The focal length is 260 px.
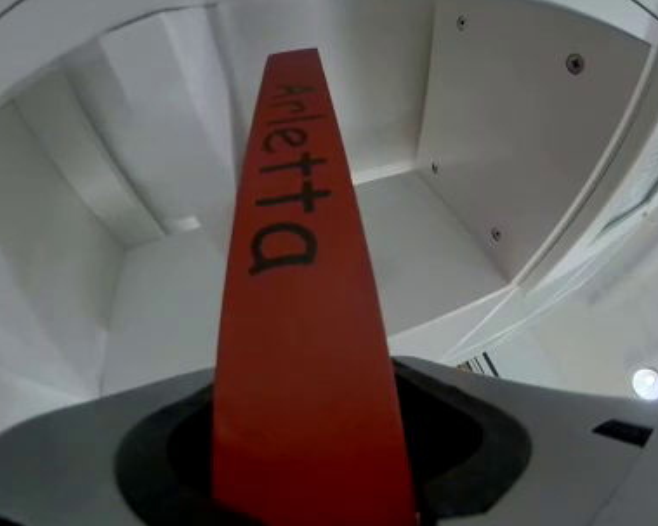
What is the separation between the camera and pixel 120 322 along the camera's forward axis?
0.886 ft

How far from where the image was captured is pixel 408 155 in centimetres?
36.4

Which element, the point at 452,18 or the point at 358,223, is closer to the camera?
the point at 358,223

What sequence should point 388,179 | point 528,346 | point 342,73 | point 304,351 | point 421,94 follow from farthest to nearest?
point 528,346, point 388,179, point 421,94, point 342,73, point 304,351

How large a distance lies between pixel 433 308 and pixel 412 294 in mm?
25

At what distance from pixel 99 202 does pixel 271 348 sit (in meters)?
0.36

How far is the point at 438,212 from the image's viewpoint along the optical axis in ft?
1.07

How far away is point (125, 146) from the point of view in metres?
0.24

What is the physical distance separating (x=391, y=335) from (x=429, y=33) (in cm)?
33.0

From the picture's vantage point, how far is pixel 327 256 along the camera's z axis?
0.08 meters

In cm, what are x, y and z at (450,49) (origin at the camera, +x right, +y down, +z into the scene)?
(13.2, -22.2, 21.1)

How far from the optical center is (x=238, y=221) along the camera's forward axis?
0.273 ft

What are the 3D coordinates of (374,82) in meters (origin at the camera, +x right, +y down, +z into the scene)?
(0.054, -0.209, 0.261)

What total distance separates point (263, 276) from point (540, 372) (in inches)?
240.02

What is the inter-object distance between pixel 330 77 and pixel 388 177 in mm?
173

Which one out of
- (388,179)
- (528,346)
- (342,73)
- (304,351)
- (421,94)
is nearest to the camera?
(304,351)

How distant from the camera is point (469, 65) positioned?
199 mm

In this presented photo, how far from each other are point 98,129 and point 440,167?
425 mm

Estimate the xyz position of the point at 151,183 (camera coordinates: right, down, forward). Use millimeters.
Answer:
(-230, -99, 289)

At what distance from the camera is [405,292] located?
270 mm

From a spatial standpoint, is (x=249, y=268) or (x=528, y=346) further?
(x=528, y=346)

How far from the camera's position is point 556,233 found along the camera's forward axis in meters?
0.18

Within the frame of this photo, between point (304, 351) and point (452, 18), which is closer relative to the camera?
point (304, 351)
